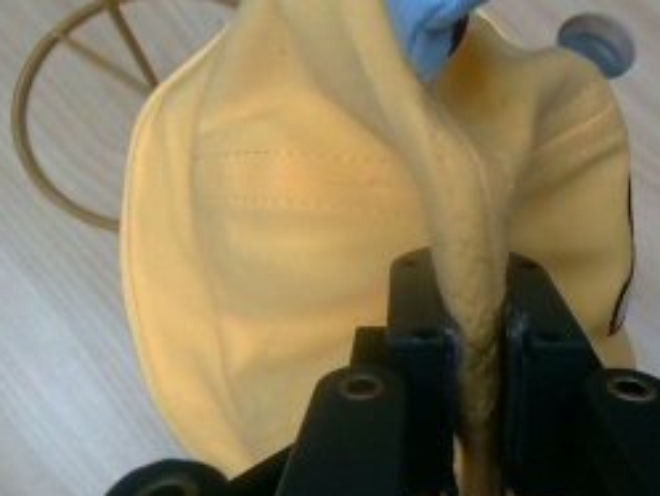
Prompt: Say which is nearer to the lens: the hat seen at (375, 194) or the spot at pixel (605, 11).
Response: the hat seen at (375, 194)

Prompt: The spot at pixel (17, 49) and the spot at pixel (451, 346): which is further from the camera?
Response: the spot at pixel (17, 49)

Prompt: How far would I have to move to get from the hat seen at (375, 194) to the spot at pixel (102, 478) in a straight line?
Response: 225 millimetres

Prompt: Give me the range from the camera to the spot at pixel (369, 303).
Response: 131 millimetres

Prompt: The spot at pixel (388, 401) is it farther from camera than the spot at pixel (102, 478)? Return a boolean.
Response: false

